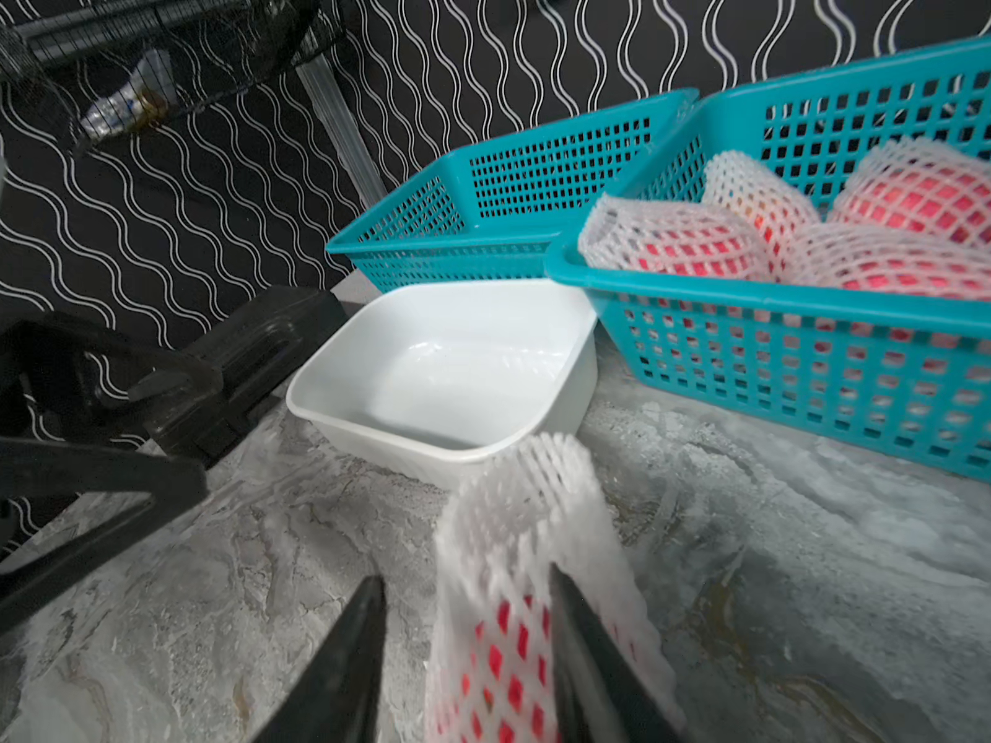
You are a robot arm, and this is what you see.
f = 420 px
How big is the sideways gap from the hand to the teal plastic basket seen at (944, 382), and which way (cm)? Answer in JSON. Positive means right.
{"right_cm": 17.6}

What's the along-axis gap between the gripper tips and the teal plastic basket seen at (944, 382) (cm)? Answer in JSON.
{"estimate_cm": 7.4}

